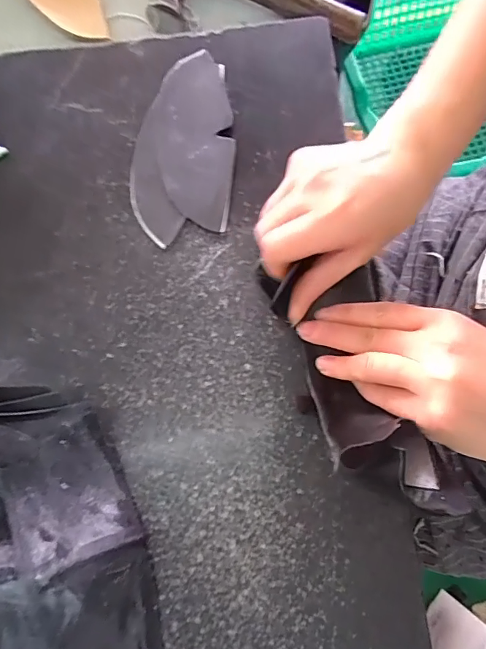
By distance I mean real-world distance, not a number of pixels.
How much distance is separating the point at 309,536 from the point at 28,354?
0.217 metres

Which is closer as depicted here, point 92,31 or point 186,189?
point 186,189

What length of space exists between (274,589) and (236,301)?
0.181 metres

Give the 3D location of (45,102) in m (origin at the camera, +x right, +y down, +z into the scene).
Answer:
(-0.144, -0.162, 0.361)

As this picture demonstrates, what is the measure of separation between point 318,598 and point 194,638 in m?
0.076

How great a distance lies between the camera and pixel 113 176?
0.340 meters

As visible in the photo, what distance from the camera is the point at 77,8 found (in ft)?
1.353

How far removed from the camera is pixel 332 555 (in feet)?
0.845

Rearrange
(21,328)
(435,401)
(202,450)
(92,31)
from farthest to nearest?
(92,31) → (21,328) → (202,450) → (435,401)

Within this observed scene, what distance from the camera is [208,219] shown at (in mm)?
321

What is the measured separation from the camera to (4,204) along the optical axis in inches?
13.47

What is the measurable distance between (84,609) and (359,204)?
0.258 meters

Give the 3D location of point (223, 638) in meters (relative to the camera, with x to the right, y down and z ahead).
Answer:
(-0.011, 0.185, 0.252)

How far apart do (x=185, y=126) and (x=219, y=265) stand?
0.348ft

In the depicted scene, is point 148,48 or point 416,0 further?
point 416,0

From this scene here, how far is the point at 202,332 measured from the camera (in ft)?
0.995

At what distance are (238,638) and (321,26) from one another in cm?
43.1

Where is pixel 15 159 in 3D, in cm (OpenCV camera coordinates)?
(-16.2, -11.7, 35.2)

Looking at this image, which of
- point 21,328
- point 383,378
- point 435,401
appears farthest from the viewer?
point 21,328

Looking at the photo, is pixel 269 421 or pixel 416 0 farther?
pixel 416 0

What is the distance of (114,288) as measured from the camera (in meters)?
0.317

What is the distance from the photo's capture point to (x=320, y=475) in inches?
10.68

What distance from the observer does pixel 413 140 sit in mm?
258
